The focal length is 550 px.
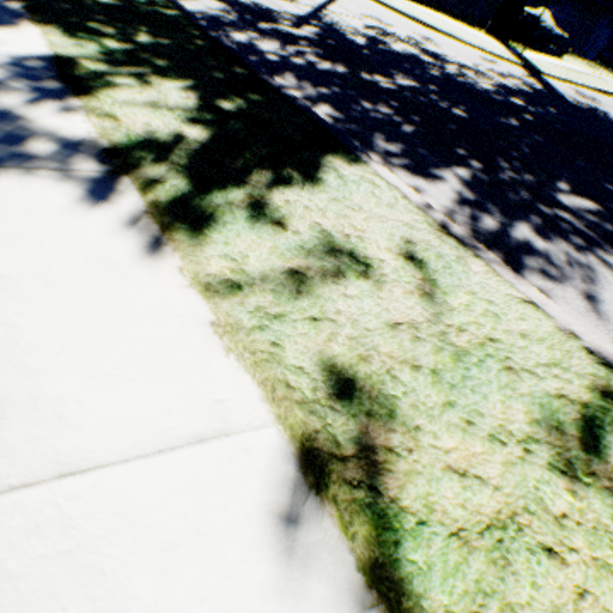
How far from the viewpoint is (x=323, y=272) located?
8.86 ft

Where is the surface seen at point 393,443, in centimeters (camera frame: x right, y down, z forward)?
(30, 48, 192)

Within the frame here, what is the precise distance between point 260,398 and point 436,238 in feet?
6.54

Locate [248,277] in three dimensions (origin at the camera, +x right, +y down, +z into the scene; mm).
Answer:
(-266, -132, 2458)

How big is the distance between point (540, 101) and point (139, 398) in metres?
10.4

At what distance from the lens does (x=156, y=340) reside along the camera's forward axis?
1.96 metres

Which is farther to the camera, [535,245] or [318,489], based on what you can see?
[535,245]

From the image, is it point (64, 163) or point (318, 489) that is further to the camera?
point (64, 163)

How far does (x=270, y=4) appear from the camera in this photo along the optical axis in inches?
388

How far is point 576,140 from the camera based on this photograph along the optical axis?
8.12 meters

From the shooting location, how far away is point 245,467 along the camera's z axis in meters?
1.65

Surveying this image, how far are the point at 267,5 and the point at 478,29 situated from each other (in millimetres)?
13131

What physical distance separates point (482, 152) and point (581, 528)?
190 inches

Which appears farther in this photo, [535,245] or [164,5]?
[164,5]

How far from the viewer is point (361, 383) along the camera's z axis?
83.6 inches

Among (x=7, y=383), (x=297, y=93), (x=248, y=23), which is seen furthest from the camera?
(x=248, y=23)

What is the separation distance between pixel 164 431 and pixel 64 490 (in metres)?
0.34

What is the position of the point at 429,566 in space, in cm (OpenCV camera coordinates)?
(35, 74, 158)

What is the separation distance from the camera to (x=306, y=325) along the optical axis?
7.58 ft

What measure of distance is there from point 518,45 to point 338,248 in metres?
19.4

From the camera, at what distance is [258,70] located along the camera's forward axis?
17.8ft

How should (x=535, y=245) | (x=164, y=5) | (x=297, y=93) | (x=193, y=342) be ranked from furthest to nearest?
(x=164, y=5) > (x=297, y=93) > (x=535, y=245) > (x=193, y=342)

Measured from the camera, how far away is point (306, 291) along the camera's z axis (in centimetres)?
252
